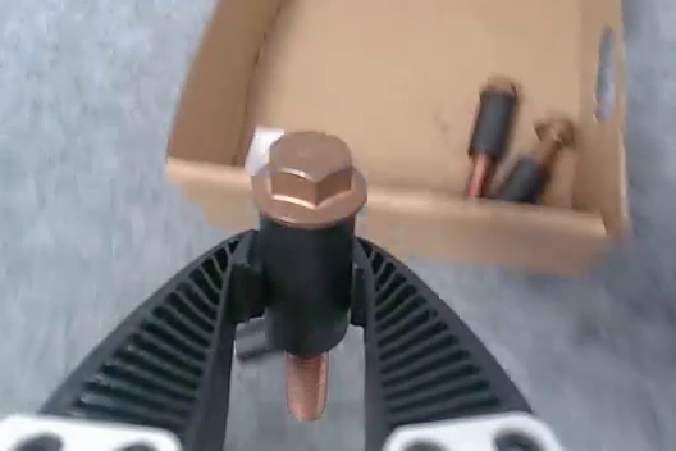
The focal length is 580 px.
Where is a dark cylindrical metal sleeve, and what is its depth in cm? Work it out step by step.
Pixel: (307, 263)
Endpoints: (267, 287), (351, 286)
Span in the image = √((351 - 267)² + (287 - 286)²) = 84 px
Actual span ≈ 1.7 cm
Depth = focal length · actual span / span in the image = 580 · 1.7 / 84 = 11.7 cm
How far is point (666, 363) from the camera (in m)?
0.248
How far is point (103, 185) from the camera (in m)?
0.338
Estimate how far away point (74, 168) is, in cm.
34.7
